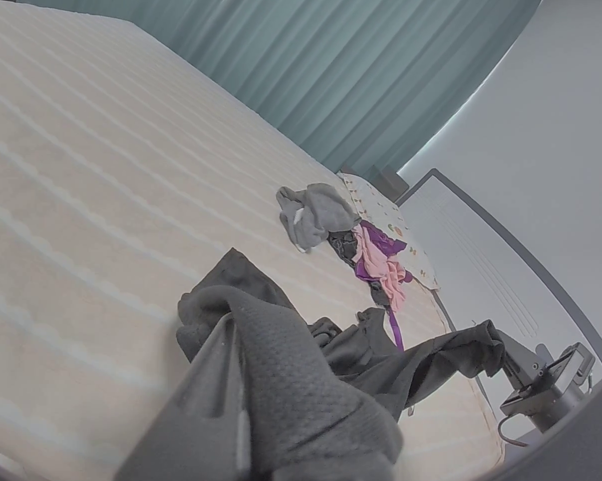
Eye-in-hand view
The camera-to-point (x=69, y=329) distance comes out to 17.9 cm.
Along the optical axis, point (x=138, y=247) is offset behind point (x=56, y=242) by 8.6 cm.
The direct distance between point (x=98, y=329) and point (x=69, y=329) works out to 2.9 cm.
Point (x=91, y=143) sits 30.6 cm from the camera.
